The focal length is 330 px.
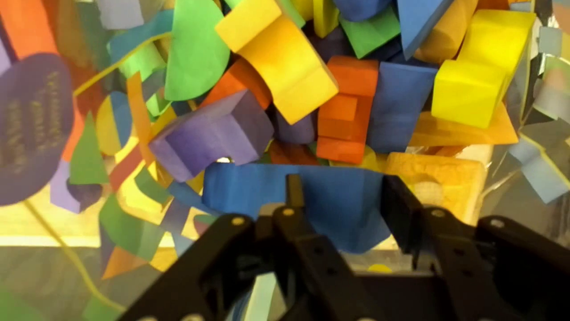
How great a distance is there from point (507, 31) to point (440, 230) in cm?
16.3

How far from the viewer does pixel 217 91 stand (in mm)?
225

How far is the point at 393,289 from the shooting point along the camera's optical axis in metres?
0.09

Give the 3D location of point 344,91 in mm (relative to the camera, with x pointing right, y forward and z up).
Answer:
(40, 221, 47)

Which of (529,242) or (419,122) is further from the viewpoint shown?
(419,122)

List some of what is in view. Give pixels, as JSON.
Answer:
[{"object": "blue block", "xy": [249, 184]}]

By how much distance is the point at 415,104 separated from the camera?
8.91 inches

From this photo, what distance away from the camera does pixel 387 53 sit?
227mm

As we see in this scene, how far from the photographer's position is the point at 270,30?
0.19 meters

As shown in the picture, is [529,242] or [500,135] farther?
[500,135]

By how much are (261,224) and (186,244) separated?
10.6cm

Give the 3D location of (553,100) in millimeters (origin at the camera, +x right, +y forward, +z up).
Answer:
(175, 214, 39)

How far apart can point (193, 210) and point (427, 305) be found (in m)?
0.18

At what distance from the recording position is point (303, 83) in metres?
0.19

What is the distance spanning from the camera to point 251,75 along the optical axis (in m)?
0.22

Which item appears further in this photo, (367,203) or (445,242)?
(367,203)

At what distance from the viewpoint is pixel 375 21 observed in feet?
0.70
